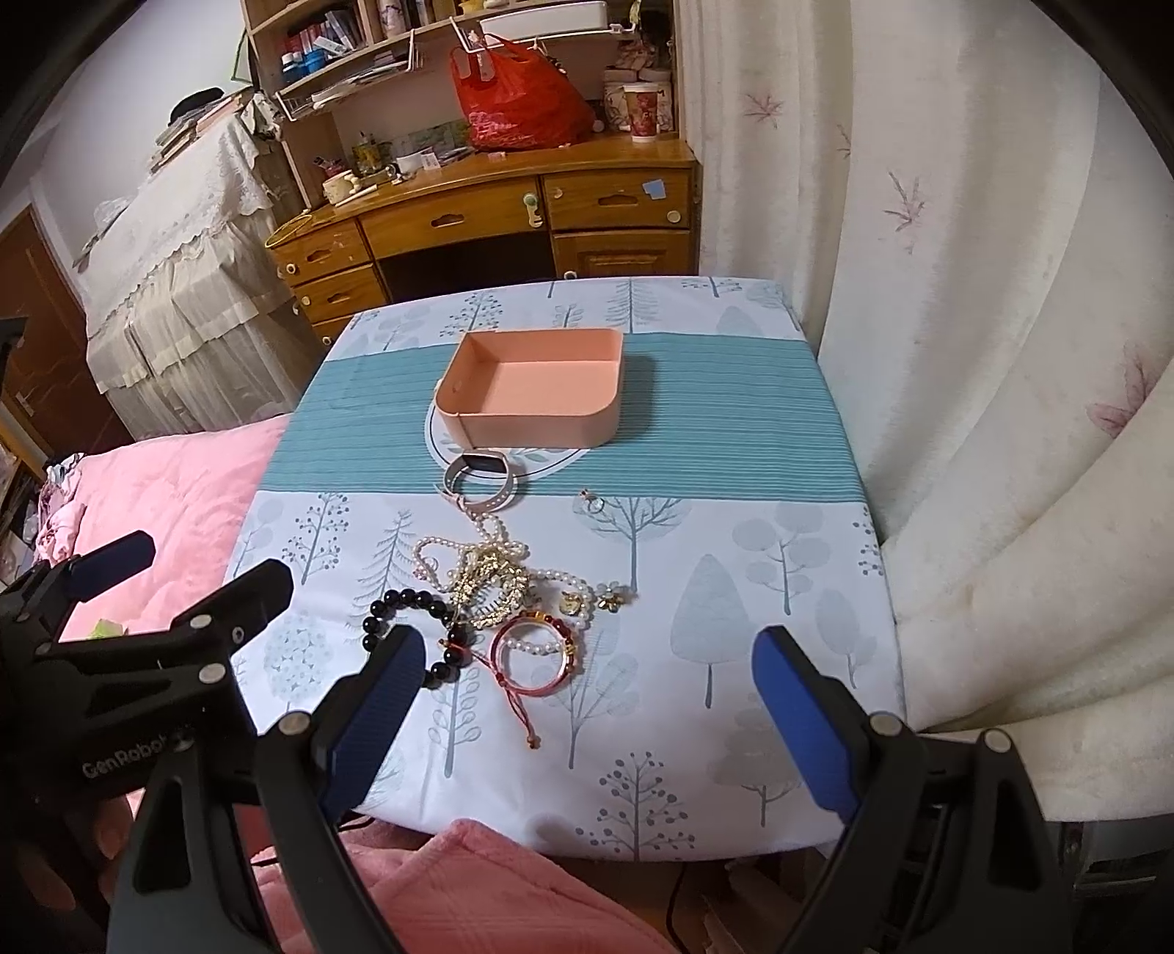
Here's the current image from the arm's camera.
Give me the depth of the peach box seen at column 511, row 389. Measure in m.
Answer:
about 0.464 metres
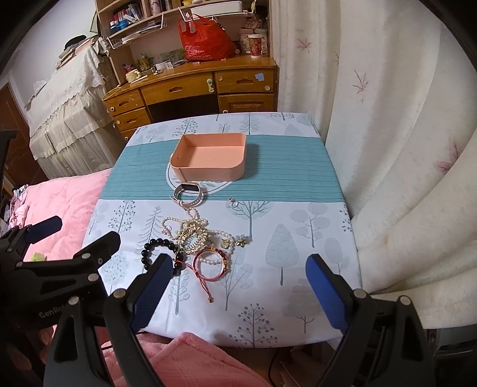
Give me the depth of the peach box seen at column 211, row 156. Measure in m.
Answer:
about 0.462 metres
